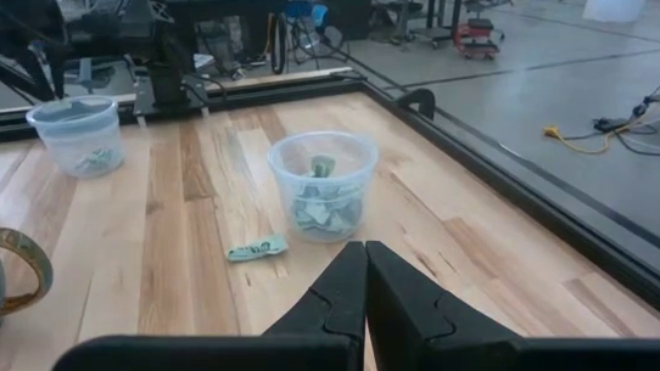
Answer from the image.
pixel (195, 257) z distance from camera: 38.9 centimetres
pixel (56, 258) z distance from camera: 39.0 centimetres
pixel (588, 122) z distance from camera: 276.0 centimetres
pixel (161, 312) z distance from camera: 33.3 centimetres
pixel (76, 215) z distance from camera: 45.0 centimetres
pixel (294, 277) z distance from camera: 36.3 centimetres
